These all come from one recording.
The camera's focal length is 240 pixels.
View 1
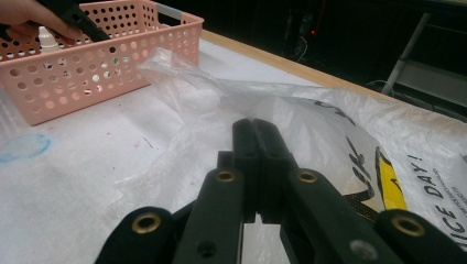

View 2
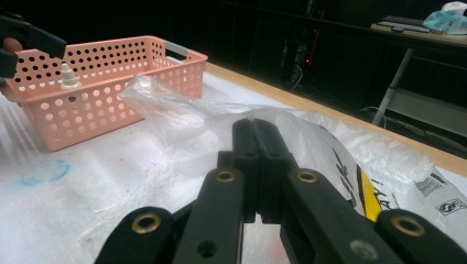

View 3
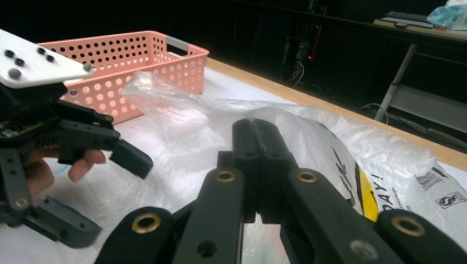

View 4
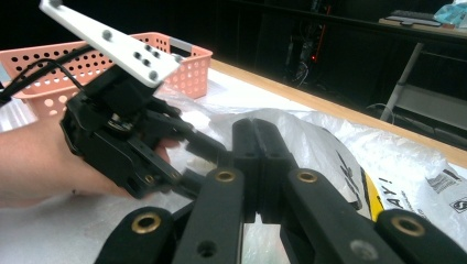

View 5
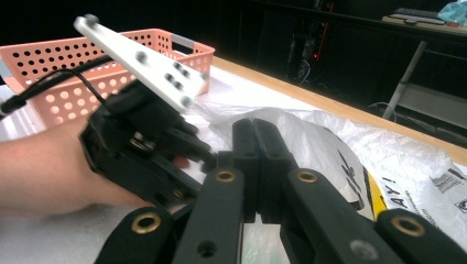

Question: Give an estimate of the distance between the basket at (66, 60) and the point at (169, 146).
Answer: Approximately 0.39 metres

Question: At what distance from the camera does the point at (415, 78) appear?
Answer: Approximately 1.33 metres

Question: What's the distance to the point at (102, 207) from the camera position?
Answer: Approximately 0.24 metres

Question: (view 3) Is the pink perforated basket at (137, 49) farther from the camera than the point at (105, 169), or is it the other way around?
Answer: The pink perforated basket at (137, 49)

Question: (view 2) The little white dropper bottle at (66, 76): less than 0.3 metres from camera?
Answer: No

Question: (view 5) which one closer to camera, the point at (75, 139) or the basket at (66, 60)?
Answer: The point at (75, 139)

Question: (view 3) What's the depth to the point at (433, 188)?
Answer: Approximately 0.27 metres

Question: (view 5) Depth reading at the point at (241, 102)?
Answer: Approximately 0.44 metres

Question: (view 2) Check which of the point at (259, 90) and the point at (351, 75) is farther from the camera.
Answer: The point at (351, 75)

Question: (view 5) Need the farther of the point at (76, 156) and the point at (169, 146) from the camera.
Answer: The point at (169, 146)

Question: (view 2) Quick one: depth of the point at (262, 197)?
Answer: Approximately 0.08 metres

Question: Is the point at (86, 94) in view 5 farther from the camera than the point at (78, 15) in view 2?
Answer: No

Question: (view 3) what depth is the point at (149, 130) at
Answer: Approximately 0.36 metres

